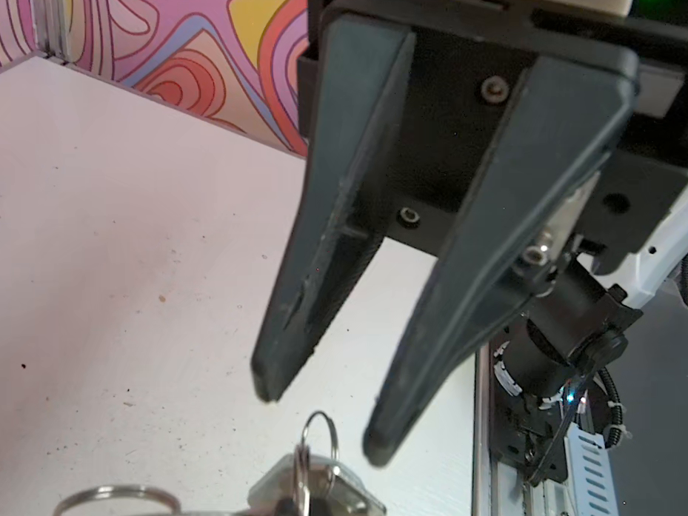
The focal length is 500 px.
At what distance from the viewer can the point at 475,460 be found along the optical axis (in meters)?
0.47

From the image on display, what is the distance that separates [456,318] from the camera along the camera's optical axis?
0.09 metres

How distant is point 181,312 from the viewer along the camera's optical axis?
1.563 feet

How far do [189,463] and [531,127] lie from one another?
36.6cm

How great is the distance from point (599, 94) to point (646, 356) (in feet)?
2.06

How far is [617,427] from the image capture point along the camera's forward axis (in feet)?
1.75

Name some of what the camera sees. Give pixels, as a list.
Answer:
- keyring [118,493]

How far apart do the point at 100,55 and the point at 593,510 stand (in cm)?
87.1

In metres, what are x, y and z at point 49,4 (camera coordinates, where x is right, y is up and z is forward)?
(-0.463, 0.373, 0.734)

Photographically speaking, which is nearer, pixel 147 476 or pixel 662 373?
pixel 147 476

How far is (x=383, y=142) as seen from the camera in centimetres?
12.2

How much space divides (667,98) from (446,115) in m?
0.05

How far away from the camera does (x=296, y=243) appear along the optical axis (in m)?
0.10

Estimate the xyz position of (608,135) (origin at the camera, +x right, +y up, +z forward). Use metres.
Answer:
(0.051, 0.022, 0.101)

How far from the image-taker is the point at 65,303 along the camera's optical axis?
1.458ft

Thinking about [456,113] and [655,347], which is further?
[655,347]

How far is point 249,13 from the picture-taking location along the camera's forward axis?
2.265 feet

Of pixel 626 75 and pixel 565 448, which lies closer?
pixel 626 75
